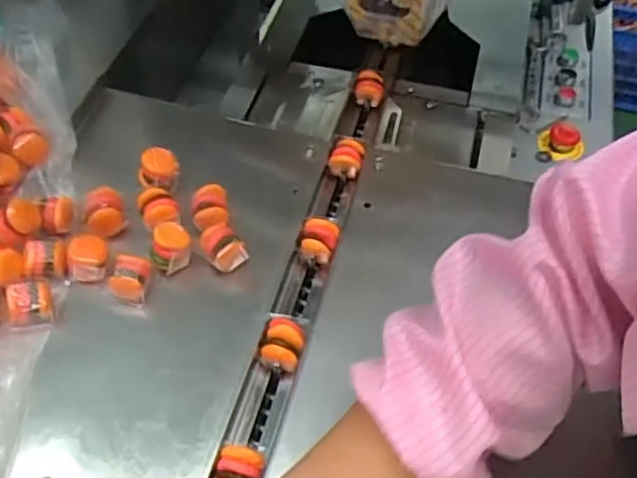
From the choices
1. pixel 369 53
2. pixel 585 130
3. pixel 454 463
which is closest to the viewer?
pixel 454 463

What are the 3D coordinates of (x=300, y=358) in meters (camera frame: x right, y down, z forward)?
(-0.014, 0.088, 0.490)

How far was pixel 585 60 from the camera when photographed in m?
0.974

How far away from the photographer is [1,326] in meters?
0.480

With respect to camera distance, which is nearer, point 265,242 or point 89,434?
point 89,434

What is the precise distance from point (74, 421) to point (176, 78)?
0.561 m

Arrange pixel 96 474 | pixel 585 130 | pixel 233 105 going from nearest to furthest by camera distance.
1. pixel 96 474
2. pixel 233 105
3. pixel 585 130

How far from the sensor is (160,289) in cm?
53.6

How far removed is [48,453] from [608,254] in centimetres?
36.0

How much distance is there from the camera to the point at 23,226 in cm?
49.6

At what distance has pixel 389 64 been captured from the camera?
2.458 ft

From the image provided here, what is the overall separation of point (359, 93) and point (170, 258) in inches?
10.76

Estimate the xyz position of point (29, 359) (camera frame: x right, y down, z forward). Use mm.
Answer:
(-207, 87, 475)

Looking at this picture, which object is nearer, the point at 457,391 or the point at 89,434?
the point at 457,391

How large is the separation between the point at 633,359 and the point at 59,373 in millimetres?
373

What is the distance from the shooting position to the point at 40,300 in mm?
480

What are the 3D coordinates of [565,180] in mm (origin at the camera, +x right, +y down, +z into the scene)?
(119, -28, 318)

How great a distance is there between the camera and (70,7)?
0.755m

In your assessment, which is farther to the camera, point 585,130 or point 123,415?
point 585,130

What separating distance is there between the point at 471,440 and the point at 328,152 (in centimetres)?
35.8

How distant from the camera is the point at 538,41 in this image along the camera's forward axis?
3.252 feet

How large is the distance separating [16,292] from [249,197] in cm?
45.4

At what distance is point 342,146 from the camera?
61.0 centimetres
